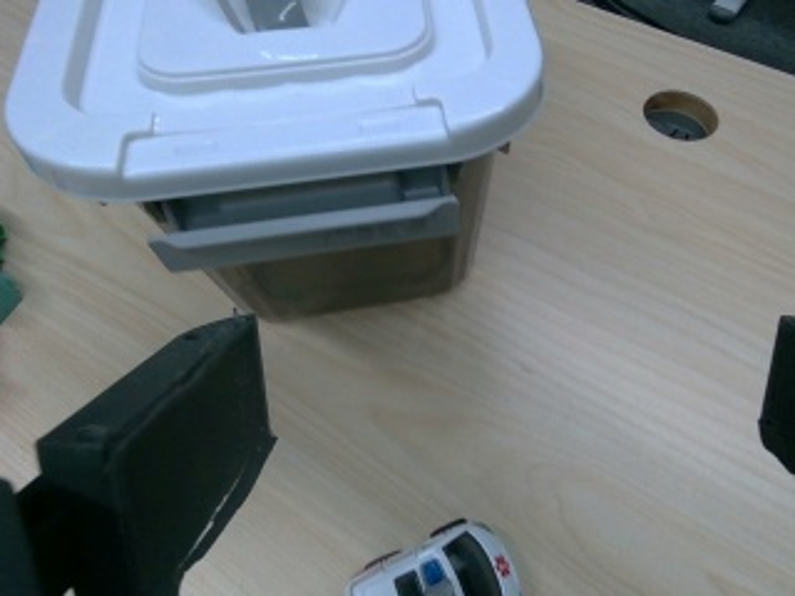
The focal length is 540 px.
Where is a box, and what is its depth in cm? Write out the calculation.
Position in the image: (296, 137)
Opposite edges: (28, 158), (493, 158)
Size in pixels = 493 - 28 = 465 px
Real size ~ 14.3 cm
Depth = focal length * real size / size in pixels = 540 * 14.3 / 465 = 16.6 cm
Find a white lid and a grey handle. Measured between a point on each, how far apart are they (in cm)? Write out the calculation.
White lid: at (170, 105), depth ~ 17.4 cm
Grey handle: at (279, 239), depth ~ 16.3 cm
Gap across the image ~ 6.0 cm
Depth gap = 17.4 - 16.3 = 1.1 cm
Straight-line distance = sqrt(gap across the image**2 + depth gap**2) = sqrt(6.0**2 + 1.1**2) = 6.1 cm
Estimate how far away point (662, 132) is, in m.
0.36
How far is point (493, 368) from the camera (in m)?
0.26
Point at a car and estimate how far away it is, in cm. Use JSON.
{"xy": [458, 564], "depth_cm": 18.8}
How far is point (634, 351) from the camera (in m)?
0.27
